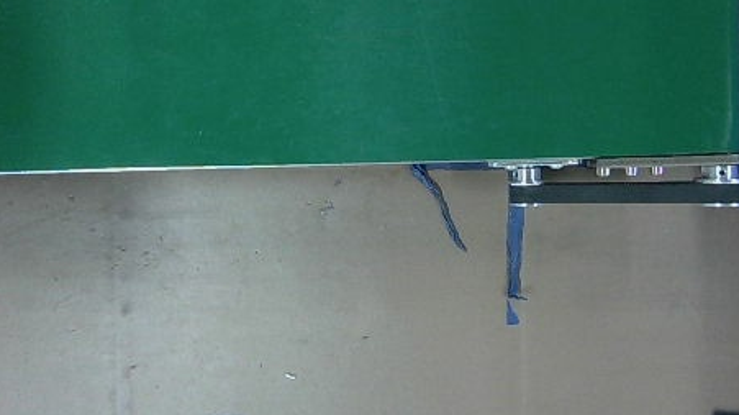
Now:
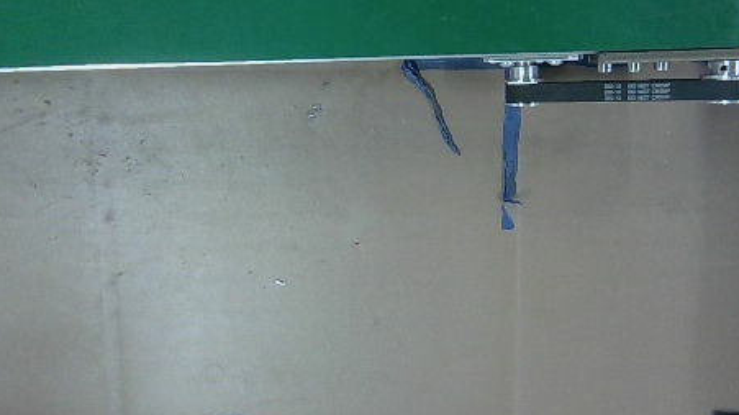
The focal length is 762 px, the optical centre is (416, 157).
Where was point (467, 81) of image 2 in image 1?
[473, 181]
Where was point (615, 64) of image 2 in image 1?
[613, 169]
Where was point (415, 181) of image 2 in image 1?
[422, 276]
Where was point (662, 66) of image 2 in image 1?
[657, 170]
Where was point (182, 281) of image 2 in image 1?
[194, 374]
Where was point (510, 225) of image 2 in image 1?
[515, 320]
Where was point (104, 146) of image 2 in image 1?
[124, 241]
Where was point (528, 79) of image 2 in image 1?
[531, 181]
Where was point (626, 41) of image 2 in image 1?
[623, 147]
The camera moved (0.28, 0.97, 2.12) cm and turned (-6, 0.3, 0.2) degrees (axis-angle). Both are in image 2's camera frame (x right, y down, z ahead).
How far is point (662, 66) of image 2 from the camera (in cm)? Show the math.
Match in image 1: (657, 170)
Lens distortion: small
Without the rotation = (657, 170) rotated by (6, -0.3, -0.2) degrees = (653, 89)
Disparity in y = 89 - 66 = 23 px
Pixels from centre = 89 - 157 = -68 px
Depth = (focal length · move down - pixels from centre · move ahead) / disparity = (762 · 0.97 - (-68) · 2.12) / 23 = (739.14 - (-144.16)) / 23 = 883.3 / 23 = 38.4 cm
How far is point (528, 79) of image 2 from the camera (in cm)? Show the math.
Match in image 1: (531, 181)
Lens distortion: small
Without the rotation = (531, 181) rotated by (6, -0.3, -0.2) degrees = (527, 101)
Disparity in y = 101 - 79 = 22 px
Pixels from centre = 101 - 157 = -56 px
Depth = (focal length · move down - pixels from centre · move ahead) / disparity = (762 · 0.97 - (-56) · 2.12) / 22 = (739.14 - (-118.72)) / 22 = 857.86 / 22 = 39.0 cm
